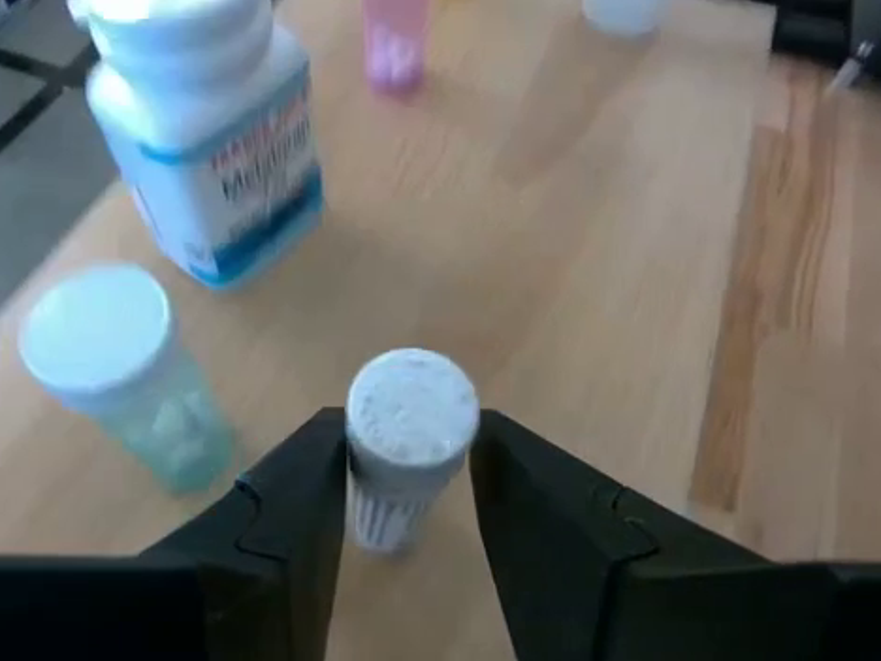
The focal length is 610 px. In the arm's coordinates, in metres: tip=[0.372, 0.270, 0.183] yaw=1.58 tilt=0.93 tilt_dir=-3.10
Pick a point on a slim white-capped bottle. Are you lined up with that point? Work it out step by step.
Slim white-capped bottle: pixel (413, 407)
Spot straight below the gripper: (419, 439)
Gap right in the image ≈ -0.002 m
Gap up in the image ≈ -0.004 m
Image right, in the arm's axes = (cos(yaw), sin(yaw)) = (cos(1.58), sin(1.58)) = (-0.009, 1.000)
Image up, in the arm's axes = (-sin(yaw), cos(yaw)) = (-1.000, -0.009)
Move = gap right * image right + gap up * image up = -0.002 * (-0.009, 1.000) + (-0.004) * (-1.000, -0.009) = (0.004, -0.002) m
Goal = tip + move = (0.372, 0.270) + (0.004, -0.002) = (0.376, 0.268) m
Distance to move = sqrt(0.004^2 + (-0.002)^2) = 0.004 m
Lined up (within 0.02 m)? 0.004 < 0.02, so yes
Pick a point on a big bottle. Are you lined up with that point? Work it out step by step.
Big bottle: pixel (209, 142)
Spot straight below the gripper: (419, 439)
Gap right in the image ≈ -0.045 m
Gap up in the image ≈ 0.069 m
Image right, in the arm's axes = (cos(yaw), sin(yaw)) = (cos(1.58), sin(1.58)) = (-0.009, 1.000)
Image up, in the arm's axes = (-sin(yaw), cos(yaw)) = (-1.000, -0.009)
Move = gap right * image right + gap up * image up = -0.045 * (-0.009, 1.000) + 0.069 * (-1.000, -0.009) = (-0.069, -0.046) m
Goal = tip + move = (0.372, 0.270) + (-0.069, -0.046) = (0.303, 0.224) m
Distance to move = sqrt((-0.069)^2 + (-0.046)^2) = 0.083 m
Lined up (within 0.02 m)? 0.083 >= 0.02, so no
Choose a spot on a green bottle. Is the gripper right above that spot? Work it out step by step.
Green bottle: pixel (115, 366)
Spot straight below the gripper: (419, 439)
Gap right in the image ≈ -0.052 m
Gap up in the image ≈ 0.007 m
Image right, in the arm's axes = (cos(yaw), sin(yaw)) = (cos(1.58), sin(1.58)) = (-0.009, 1.000)
Image up, in the arm's axes = (-sin(yaw), cos(yaw)) = (-1.000, -0.009)
Move = gap right * image right + gap up * image up = -0.052 * (-0.009, 1.000) + 0.007 * (-1.000, -0.009) = (-0.007, -0.052) m
Goal = tip + move = (0.372, 0.270) + (-0.007, -0.052) = (0.365, 0.218) m
Distance to move = sqrt((-0.007)^2 + (-0.052)^2) = 0.052 m
Lined up (within 0.02 m)? 0.052 >= 0.02, so no
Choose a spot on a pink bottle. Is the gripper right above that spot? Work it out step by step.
Pink bottle: pixel (394, 34)
Spot straight below the gripper: (419, 439)
Gap right in the image ≈ 0.000 m
Gap up in the image ≈ 0.164 m
Image right, in the arm's axes = (cos(yaw), sin(yaw)) = (cos(1.58), sin(1.58)) = (-0.009, 1.000)
Image up, in the arm's axes = (-sin(yaw), cos(yaw)) = (-1.000, -0.009)
Move = gap right * image right + gap up * image up = 0.000 * (-0.009, 1.000) + 0.164 * (-1.000, -0.009) = (-0.164, -0.001) m
Goal = tip + move = (0.372, 0.270) + (-0.164, -0.001) = (0.208, 0.269) m
Distance to move = sqrt((-0.164)^2 + (-0.001)^2) = 0.164 m
Lined up (within 0.02 m)? 0.164 >= 0.02, so no
